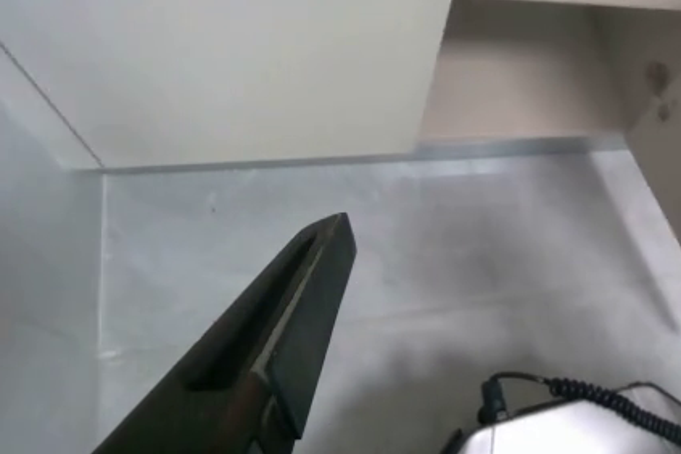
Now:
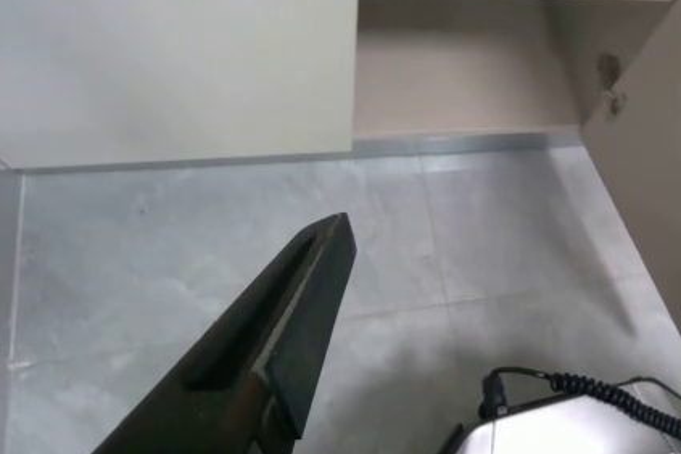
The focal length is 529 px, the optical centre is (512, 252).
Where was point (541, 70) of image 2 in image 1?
[587, 76]
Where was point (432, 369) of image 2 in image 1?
[486, 364]
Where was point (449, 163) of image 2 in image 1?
[497, 165]
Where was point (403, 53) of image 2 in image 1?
[457, 60]
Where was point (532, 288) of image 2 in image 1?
[578, 287]
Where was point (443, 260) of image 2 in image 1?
[494, 258]
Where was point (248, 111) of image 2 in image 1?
[327, 114]
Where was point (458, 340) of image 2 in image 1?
[510, 335]
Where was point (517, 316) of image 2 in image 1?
[565, 313]
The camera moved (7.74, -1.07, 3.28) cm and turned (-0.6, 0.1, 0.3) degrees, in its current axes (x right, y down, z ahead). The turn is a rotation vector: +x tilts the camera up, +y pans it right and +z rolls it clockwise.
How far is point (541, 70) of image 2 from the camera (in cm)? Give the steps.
Match in image 1: (587, 76)
Lens distortion: small
Corrected for the turn = (587, 76) rotated by (0.6, -0.1, -0.3) degrees = (585, 69)
Shift in x = 585 − 541 = 44 px
Pixels from centre = 585 − 512 = 73 px
Depth = (focal length × move right − pixels from centre × move ahead) / shift = (529 × 7.74 − 73 × 3.28) / 44 = (4094.46 − 239.44) / 44 = 3855.02 / 44 = 87.6 cm
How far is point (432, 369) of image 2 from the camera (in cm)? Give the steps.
Match in image 1: (486, 364)
Lens distortion: small
Corrected for the turn = (486, 364) rotated by (0.6, -0.1, -0.3) degrees = (486, 358)
Shift in x = 486 − 432 = 54 px
Pixels from centre = 486 − 512 = -26 px
Depth = (focal length × move right − pixels from centre × move ahead) / shift = (529 × 7.74 − (-26) × 3.28) / 54 = (4094.46 − (-85.28)) / 54 = 4179.74 / 54 = 77.4 cm
